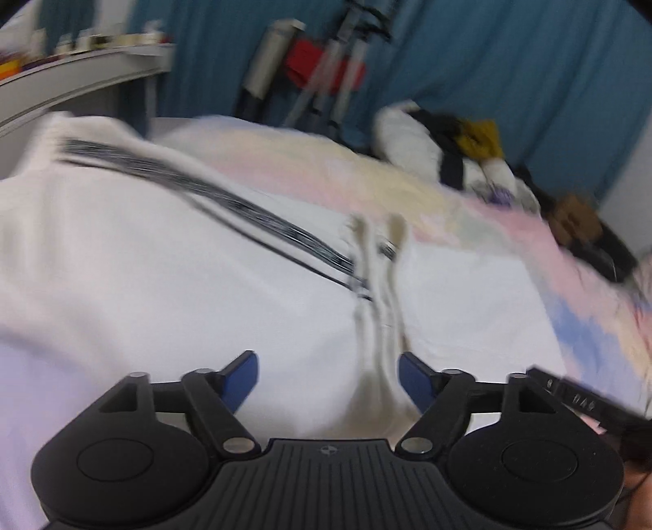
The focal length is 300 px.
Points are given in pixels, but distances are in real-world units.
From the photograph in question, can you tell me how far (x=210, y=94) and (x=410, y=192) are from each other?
55.20 inches

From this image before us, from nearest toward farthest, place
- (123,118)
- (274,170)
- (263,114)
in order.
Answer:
(274,170) < (263,114) < (123,118)

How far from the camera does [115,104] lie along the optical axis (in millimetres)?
1223

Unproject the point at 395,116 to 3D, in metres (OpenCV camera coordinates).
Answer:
(0.310, -0.750, 1.196)

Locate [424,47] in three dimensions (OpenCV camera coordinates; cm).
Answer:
(47.9, -116.7, 110.9)

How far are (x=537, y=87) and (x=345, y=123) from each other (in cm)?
115.1

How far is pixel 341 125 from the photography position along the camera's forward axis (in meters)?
1.389

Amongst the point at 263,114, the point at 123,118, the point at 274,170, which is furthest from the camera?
the point at 123,118

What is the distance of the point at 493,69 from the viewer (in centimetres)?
112.0

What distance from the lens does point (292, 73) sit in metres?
1.210

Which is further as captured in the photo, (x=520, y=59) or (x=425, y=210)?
(x=520, y=59)

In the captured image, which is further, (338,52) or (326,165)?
(338,52)

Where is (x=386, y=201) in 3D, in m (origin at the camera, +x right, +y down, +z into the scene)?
(0.101, -0.140, 0.498)

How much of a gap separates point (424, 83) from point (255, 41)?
0.881 m

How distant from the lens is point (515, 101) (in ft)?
3.991

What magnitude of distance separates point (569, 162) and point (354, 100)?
1.397 metres

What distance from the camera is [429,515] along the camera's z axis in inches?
1.62

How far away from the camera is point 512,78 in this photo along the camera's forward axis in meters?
1.126

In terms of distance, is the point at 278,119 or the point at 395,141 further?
the point at 278,119

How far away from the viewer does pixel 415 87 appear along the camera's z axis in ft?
4.170

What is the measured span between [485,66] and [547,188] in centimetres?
87.8

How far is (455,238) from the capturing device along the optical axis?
52.4 centimetres

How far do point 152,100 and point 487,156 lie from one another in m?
1.708
